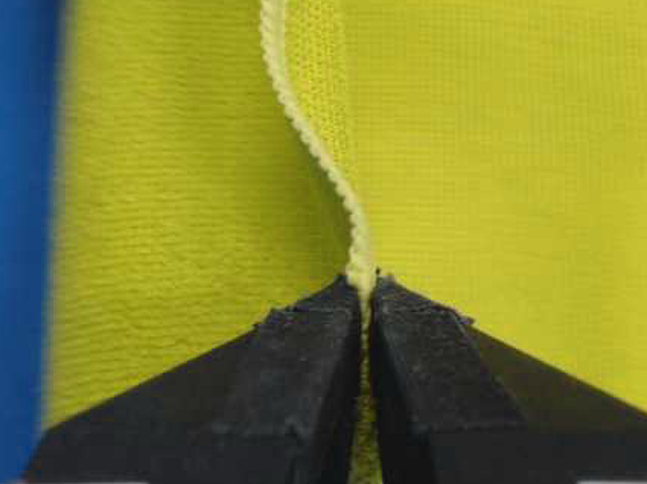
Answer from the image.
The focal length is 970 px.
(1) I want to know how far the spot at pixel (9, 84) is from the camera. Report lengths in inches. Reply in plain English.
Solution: I'd say 8.4 inches.
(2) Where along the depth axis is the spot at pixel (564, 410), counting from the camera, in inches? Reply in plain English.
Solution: The spot at pixel (564, 410) sits about 3.5 inches away.
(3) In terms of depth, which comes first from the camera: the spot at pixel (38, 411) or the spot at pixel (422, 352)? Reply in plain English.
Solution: The spot at pixel (422, 352) is nearer the lens.
